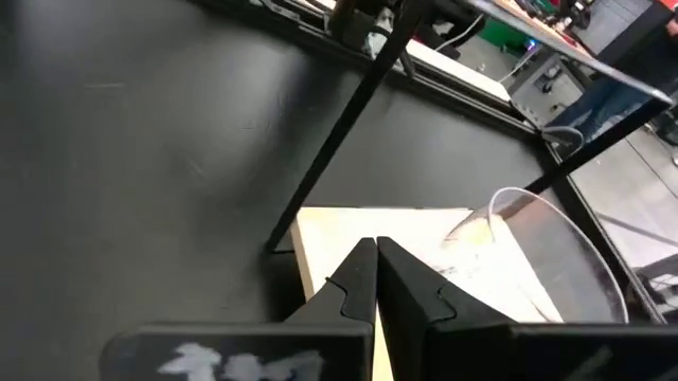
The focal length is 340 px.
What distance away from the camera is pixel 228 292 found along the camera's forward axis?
19.5 centimetres

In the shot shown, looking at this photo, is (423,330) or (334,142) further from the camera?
(334,142)

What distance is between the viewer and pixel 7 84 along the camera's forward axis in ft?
0.688

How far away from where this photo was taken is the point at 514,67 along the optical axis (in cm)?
345.4

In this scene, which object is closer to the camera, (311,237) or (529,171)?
(311,237)

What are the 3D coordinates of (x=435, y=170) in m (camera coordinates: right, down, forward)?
(0.104, -0.023, 0.376)

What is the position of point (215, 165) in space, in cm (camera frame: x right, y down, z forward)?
(-9.0, -1.9, 24.5)

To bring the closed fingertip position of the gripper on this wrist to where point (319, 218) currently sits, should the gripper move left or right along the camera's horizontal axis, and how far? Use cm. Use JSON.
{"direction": "left", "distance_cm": 2.3}

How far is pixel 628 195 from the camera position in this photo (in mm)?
2945

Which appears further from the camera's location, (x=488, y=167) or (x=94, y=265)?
(x=488, y=167)

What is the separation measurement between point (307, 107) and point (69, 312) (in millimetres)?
247

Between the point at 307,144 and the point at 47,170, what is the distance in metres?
0.180

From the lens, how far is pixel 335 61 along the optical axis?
1.373 ft

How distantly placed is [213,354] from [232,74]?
31.9cm

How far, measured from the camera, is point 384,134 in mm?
371

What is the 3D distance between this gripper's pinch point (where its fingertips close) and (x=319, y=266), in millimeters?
78

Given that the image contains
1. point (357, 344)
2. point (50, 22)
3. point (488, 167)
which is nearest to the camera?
point (357, 344)

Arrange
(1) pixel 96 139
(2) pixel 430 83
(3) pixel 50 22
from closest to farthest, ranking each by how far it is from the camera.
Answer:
(1) pixel 96 139 → (3) pixel 50 22 → (2) pixel 430 83

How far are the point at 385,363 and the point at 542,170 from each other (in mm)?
466

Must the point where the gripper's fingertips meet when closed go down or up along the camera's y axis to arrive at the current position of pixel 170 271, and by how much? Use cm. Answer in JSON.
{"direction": "down", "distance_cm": 2.6}

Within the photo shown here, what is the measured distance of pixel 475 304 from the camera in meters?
0.063

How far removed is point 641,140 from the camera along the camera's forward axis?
13.411ft

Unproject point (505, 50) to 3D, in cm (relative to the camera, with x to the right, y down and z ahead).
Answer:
(177.2, -152.7, 366.2)

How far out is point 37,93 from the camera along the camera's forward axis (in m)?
0.215

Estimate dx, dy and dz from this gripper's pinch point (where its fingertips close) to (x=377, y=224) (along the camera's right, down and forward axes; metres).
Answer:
(0.012, 0.002, 0.107)

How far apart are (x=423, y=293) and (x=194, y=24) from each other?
1.191ft

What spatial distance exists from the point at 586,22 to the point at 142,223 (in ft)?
8.982
